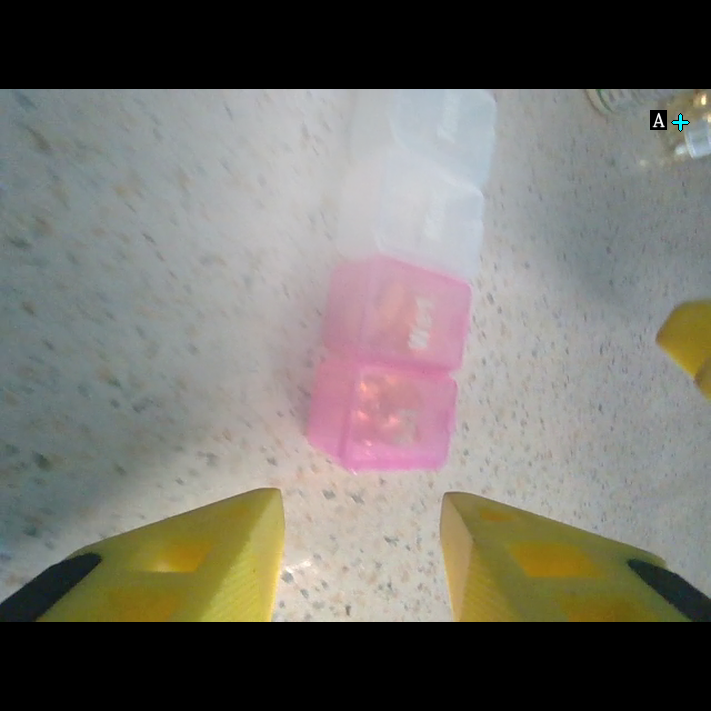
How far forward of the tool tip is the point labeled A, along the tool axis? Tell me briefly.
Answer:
Roughly 0.21 metres ahead of the tips.
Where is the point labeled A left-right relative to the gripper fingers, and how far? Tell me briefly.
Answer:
Approximately 0.18 metres to the right.
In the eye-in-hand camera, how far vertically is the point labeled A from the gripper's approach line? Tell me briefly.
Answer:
0.08 metres up in the wrist view.
